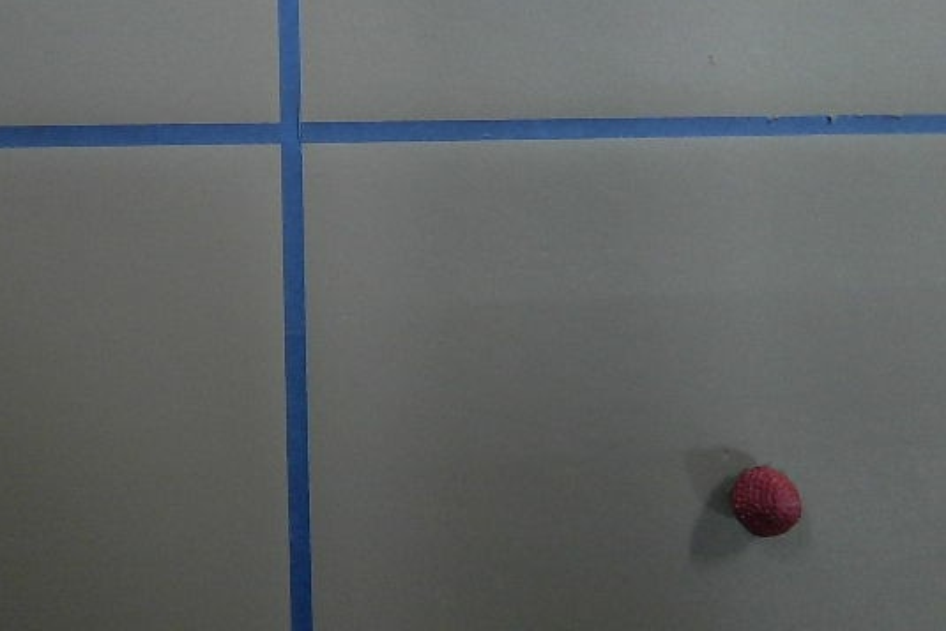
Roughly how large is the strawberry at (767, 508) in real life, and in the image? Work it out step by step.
True span ≈ 3.0 cm
Opposite edges: (767, 467), (767, 536)
Span in pixels = 536 - 467 = 69 px
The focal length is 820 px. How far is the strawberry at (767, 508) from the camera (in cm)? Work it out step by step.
Distance from the camera = focal length · true span / span in pixels = 820 · 3.0 / 69 = 35.7 cm
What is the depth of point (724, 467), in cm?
39.6
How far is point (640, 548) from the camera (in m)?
0.391
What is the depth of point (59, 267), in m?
0.375
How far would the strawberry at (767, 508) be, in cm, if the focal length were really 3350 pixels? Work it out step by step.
Distance from the camera = focal length · true span / span in pixels = 3350 · 3.0 / 69 = 145.7 cm
